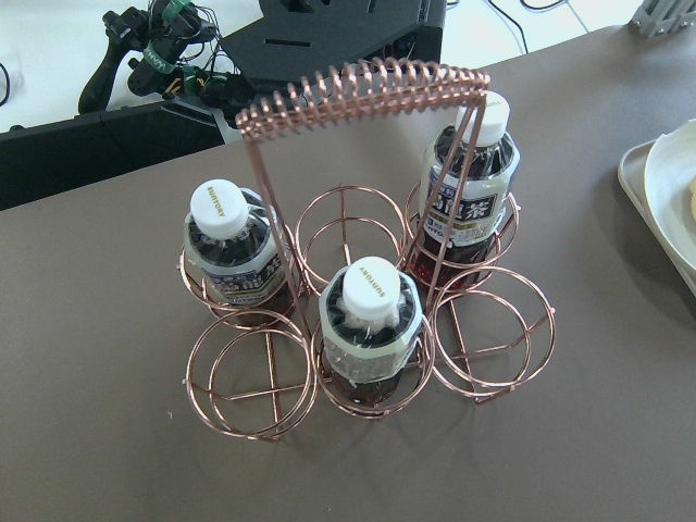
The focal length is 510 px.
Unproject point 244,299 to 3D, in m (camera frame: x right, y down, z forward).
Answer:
(-0.073, 0.025, 0.354)

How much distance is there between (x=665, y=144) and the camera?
516 millimetres

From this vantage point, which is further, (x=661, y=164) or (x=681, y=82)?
(x=681, y=82)

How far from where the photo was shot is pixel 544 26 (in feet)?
2.454

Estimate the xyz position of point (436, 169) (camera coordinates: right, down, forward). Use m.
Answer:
(0.056, -0.060, 0.322)

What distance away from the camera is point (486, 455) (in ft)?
1.433

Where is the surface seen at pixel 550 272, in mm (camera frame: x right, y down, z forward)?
(198, 8, 496)

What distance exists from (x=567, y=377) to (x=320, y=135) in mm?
351

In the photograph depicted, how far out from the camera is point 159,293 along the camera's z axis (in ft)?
1.627

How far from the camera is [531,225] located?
1.688 feet

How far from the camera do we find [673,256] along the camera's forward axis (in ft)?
1.570

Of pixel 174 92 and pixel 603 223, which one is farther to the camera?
pixel 174 92

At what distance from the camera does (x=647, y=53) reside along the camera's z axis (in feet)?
1.939

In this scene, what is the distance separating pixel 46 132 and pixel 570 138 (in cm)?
54.7

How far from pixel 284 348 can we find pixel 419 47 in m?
0.434

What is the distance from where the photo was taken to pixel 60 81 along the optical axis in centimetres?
72.0

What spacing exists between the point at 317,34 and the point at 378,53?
9.4cm

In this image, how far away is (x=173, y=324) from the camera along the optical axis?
0.484 m

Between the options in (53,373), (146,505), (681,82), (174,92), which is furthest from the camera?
(174,92)

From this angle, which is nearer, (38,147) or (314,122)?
(314,122)

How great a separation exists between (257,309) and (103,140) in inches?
11.84

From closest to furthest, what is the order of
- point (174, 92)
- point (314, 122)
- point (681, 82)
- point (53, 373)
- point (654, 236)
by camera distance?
point (314, 122) → point (53, 373) → point (654, 236) → point (681, 82) → point (174, 92)

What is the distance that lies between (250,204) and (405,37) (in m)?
0.464
